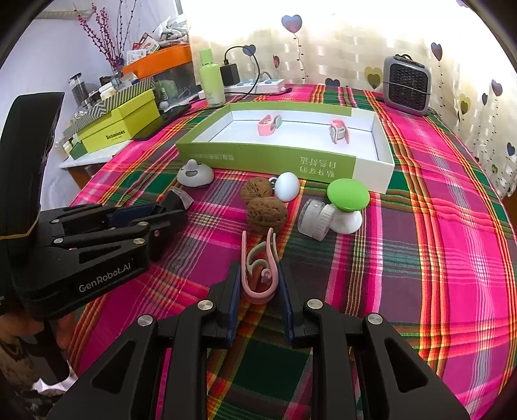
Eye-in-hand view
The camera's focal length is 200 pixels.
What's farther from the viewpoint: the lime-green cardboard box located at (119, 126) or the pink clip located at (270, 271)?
The lime-green cardboard box
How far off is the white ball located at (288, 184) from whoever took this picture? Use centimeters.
16.3 cm
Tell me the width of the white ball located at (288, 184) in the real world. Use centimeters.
2.1 cm
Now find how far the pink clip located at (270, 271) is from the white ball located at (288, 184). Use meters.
0.080 m
